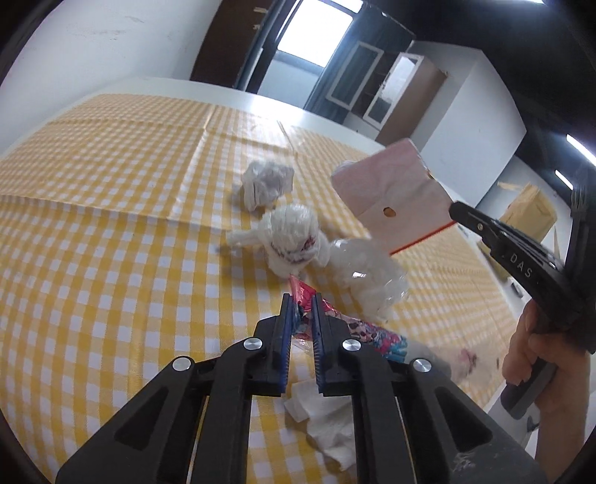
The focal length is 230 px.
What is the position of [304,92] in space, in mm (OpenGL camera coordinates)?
(58, 2474, -3069)

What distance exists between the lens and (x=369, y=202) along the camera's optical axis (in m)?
0.237

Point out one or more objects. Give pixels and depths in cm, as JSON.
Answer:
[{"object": "pink wrapper", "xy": [304, 297], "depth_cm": 12.8}, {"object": "white tissue", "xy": [327, 424], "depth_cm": 11.8}]

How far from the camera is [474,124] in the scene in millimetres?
1836

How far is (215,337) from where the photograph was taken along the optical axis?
14.4 centimetres

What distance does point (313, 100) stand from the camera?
111.26 inches

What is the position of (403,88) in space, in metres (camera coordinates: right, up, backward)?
(1.094, 1.686, -1.838)

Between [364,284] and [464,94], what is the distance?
9.039ft

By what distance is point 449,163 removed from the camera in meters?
2.223

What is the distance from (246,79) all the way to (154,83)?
2.617 meters

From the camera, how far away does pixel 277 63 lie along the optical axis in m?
2.656

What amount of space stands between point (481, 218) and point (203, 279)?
0.244 meters

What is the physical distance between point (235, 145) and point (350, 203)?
0.251 meters

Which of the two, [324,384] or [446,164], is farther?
[446,164]

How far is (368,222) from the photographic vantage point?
0.249 m

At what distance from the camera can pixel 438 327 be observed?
0.254 meters

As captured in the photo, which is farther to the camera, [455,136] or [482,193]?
[482,193]

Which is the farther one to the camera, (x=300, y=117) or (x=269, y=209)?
(x=300, y=117)
